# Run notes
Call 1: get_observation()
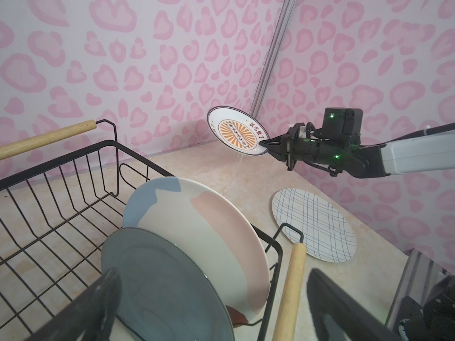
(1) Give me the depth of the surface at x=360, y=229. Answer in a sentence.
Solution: From the viewpoint of this photo, the surface at x=360, y=229 is 0.654 meters away.
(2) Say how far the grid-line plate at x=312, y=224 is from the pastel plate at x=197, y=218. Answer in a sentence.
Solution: The distance from the grid-line plate at x=312, y=224 to the pastel plate at x=197, y=218 is 0.462 meters.
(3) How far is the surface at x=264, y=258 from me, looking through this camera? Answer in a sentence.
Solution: The range from the camera to the surface at x=264, y=258 is 0.244 meters.
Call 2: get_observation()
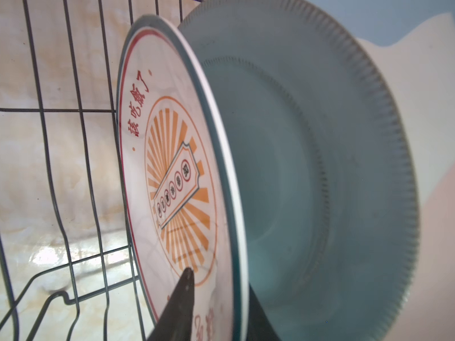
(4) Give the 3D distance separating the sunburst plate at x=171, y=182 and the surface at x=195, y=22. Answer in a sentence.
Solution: The straight-line distance between the sunburst plate at x=171, y=182 and the surface at x=195, y=22 is 0.098 meters.
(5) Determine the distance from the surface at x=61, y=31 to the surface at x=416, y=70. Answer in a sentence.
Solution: The distance separating the surface at x=61, y=31 and the surface at x=416, y=70 is roughly 0.267 meters.
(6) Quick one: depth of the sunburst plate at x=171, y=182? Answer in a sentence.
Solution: The sunburst plate at x=171, y=182 appears at a camera distance of 0.126 meters.
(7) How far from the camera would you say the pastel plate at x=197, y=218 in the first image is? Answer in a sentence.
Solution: The pastel plate at x=197, y=218 in the first image lies at roughly 0.263 meters from the camera.
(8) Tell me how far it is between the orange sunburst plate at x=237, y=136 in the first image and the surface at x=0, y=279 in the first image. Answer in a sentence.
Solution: The distance separating the orange sunburst plate at x=237, y=136 in the first image and the surface at x=0, y=279 in the first image is roughly 0.565 meters.
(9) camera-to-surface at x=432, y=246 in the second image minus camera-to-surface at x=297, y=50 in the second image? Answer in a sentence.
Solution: Subtracting the depth of the surface at x=297, y=50 in the second image from that of the surface at x=432, y=246 in the second image gives 0.027 meters.
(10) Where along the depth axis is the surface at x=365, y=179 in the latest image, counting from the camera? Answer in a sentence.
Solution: The scene depth at the surface at x=365, y=179 in the latest image is 0.073 meters.
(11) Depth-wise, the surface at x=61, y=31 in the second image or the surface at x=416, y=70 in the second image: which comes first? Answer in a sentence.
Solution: Of the surface at x=61, y=31 in the second image and the surface at x=416, y=70 in the second image, the lower depth value goes to the surface at x=416, y=70 in the second image.
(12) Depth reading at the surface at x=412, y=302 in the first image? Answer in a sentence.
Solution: The range from the camera to the surface at x=412, y=302 in the first image is 0.496 meters.
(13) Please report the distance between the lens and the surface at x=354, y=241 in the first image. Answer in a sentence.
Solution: The z-distance from the camera to the surface at x=354, y=241 in the first image is 0.586 meters.
